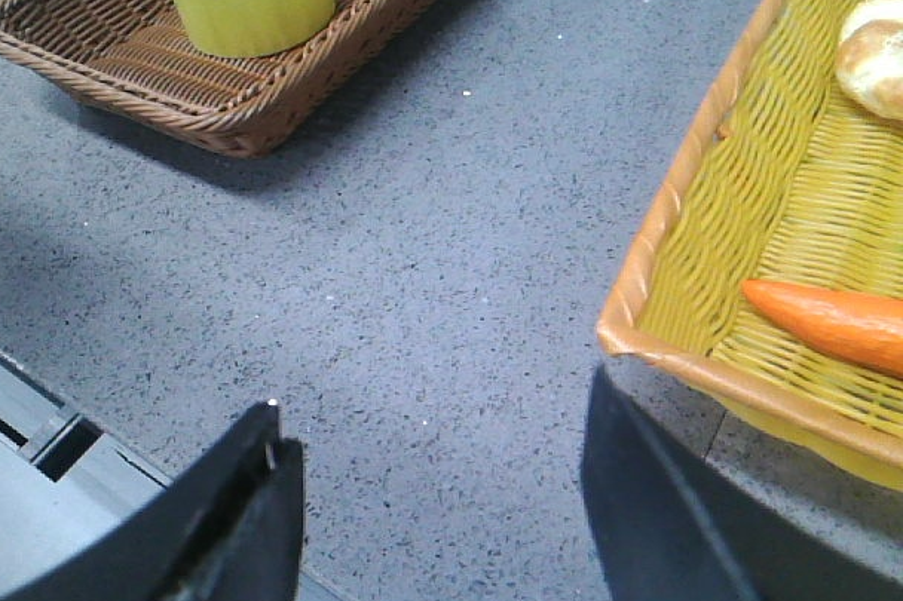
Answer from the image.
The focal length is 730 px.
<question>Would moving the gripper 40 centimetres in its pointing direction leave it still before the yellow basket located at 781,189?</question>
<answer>no</answer>
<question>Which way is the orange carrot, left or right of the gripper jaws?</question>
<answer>right</answer>
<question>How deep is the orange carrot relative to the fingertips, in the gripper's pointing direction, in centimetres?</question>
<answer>16.8 centimetres</answer>
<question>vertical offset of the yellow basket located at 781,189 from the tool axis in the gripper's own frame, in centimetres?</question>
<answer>3.1 centimetres down</answer>
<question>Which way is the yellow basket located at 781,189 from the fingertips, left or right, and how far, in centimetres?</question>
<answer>17.6 centimetres right</answer>
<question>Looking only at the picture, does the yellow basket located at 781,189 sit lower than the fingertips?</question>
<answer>no</answer>
